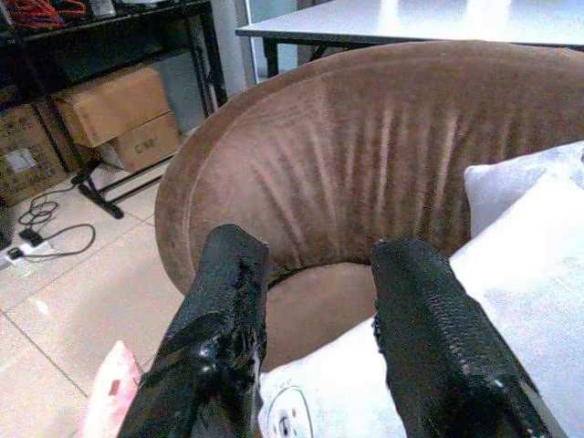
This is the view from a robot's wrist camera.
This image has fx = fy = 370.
Point 279,286 is at a depth of 691 mm.
Point 270,231 is at a depth of 639 mm.
Point 528,95 is at a depth of 538 mm.
Point 487,135 is at a depth of 562 mm.
Point 481,255 is at a depth of 335 mm.
